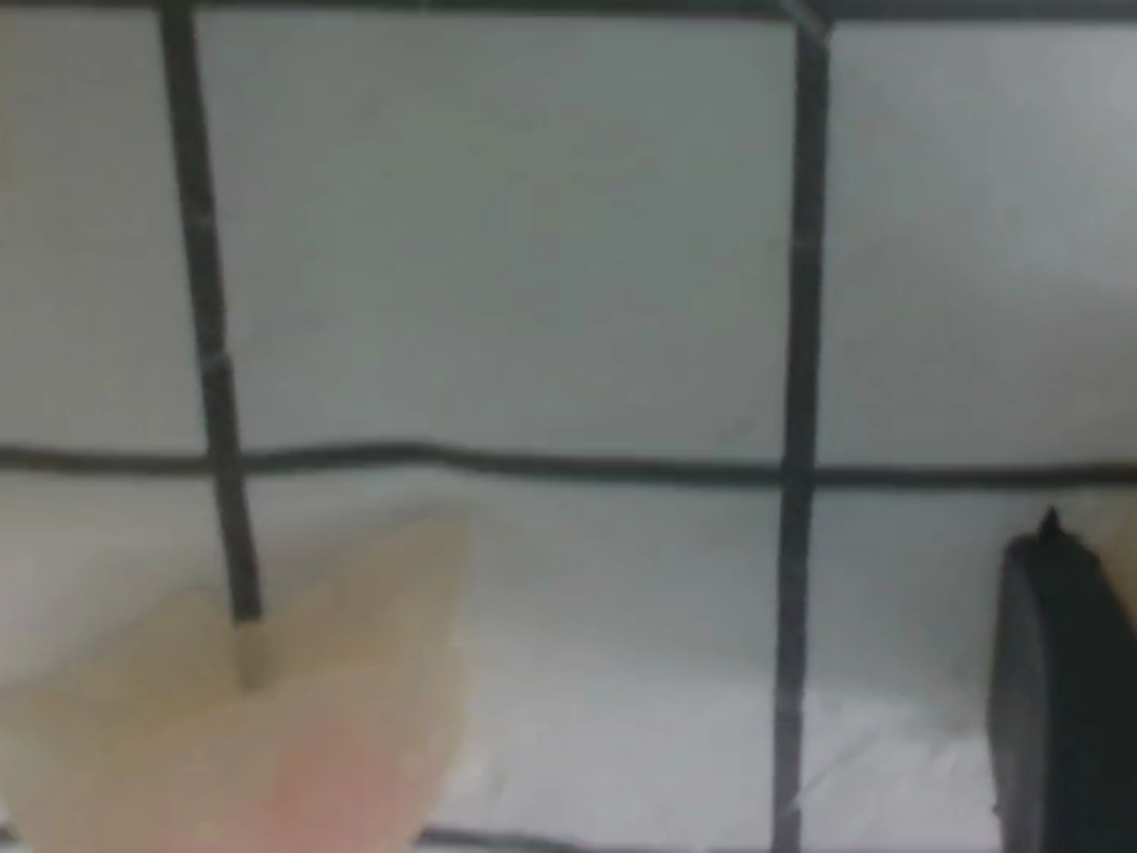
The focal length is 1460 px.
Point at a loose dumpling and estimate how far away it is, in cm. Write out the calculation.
Position in the image: (289, 726)
Edges: (12, 684), (469, 684)
Span in the image = 469 − 12 = 457 px
Real span ≈ 4.2 cm
Distance = focal length × real span / span in the image = 1460 × 4.2 / 457 = 13.4 cm
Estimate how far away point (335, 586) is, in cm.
12.8
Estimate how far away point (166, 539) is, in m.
0.128
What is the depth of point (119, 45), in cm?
11.4
